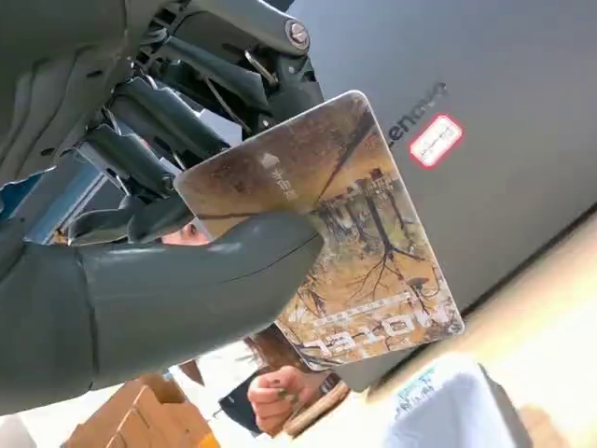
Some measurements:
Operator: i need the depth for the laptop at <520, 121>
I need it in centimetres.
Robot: 29.8 centimetres
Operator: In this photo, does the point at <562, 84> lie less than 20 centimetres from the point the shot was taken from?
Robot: Nope
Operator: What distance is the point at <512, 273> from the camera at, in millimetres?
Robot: 311 millimetres
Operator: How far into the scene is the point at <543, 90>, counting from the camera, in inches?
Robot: 11.6 inches
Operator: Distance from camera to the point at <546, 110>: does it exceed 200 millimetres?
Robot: Yep
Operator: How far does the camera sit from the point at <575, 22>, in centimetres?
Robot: 28.6 centimetres
